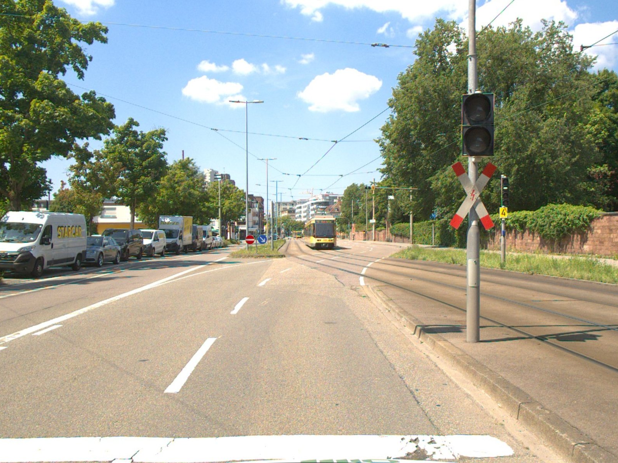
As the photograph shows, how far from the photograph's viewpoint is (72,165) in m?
40.1

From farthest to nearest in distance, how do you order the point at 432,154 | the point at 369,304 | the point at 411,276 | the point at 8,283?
the point at 432,154
the point at 8,283
the point at 411,276
the point at 369,304

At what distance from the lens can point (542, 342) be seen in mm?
7873

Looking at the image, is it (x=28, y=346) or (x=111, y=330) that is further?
(x=111, y=330)

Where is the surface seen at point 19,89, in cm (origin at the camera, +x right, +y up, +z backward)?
(-1266, 595, -2744)

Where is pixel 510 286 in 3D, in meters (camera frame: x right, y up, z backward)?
(5.22, -1.37, -16.15)

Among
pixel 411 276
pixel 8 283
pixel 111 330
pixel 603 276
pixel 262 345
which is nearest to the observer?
pixel 262 345

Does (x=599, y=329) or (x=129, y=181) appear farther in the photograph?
(x=129, y=181)

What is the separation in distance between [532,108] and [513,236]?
547 inches

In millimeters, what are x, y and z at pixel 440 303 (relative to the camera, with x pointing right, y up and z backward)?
(2642, -1373, -12462)

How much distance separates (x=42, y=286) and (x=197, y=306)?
960 cm

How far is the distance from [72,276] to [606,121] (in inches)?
2453

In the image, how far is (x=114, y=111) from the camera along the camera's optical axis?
32383mm

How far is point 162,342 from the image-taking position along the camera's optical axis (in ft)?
28.5

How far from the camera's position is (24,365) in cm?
715

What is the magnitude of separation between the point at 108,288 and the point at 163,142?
110 ft

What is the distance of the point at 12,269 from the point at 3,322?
45.7 feet

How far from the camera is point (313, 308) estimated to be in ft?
40.8

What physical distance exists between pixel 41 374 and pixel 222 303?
692 cm

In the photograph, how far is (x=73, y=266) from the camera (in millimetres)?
28203

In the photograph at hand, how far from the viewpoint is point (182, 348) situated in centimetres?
827

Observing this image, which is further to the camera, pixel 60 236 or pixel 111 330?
pixel 60 236

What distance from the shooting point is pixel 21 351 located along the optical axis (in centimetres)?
816
